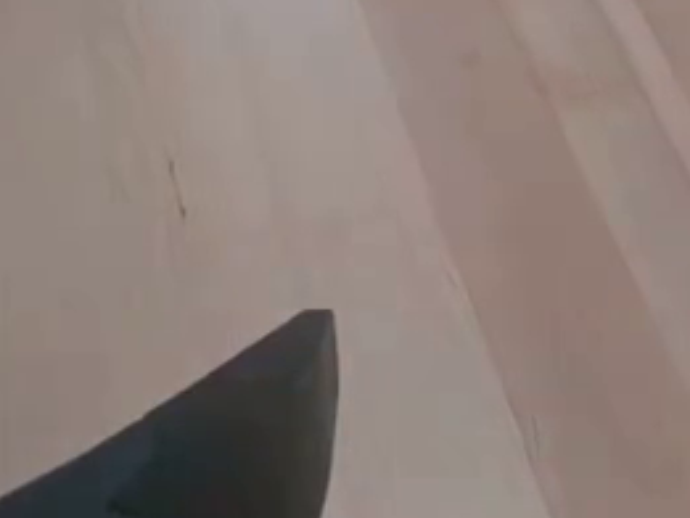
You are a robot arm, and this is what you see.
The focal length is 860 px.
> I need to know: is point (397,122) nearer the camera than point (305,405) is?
no
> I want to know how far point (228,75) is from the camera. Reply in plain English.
The depth is 0.291 m.
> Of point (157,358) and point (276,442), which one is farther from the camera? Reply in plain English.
Looks like point (157,358).
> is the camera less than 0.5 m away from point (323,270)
yes
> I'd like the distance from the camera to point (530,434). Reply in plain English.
Roughly 0.225 m.
